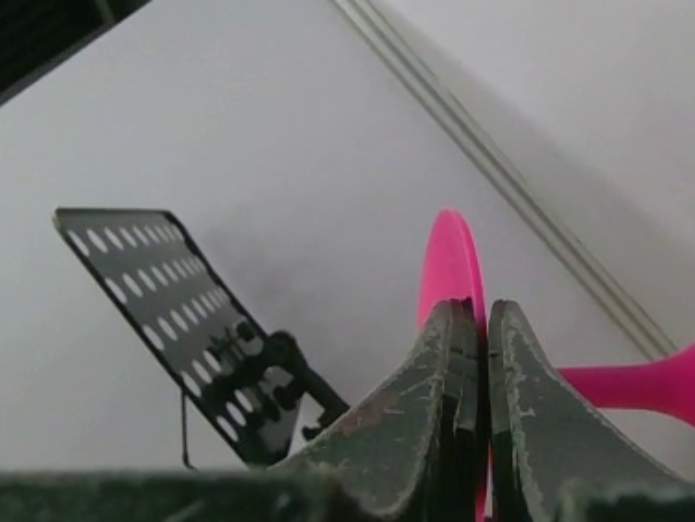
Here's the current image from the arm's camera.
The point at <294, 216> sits 100.8 centimetres from the camera.
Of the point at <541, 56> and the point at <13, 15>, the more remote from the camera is the point at <13, 15>.
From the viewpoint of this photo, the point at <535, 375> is 10.3 centimetres away.
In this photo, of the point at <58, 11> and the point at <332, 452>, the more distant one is the point at <58, 11>.
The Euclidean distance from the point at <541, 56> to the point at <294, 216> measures 37.9 centimetres.
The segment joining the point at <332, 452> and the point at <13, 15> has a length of 330.7 centimetres.
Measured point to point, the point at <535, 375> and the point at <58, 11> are 343.9 centimetres apart.
